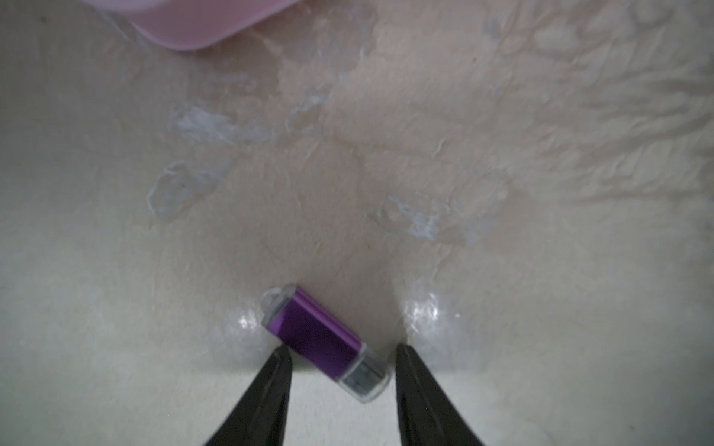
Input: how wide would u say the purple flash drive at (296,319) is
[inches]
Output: Probably around 0.6 in.
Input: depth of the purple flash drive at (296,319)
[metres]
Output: About 0.085 m from the camera.
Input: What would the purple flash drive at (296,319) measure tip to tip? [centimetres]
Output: It comes to about 5.4 cm.
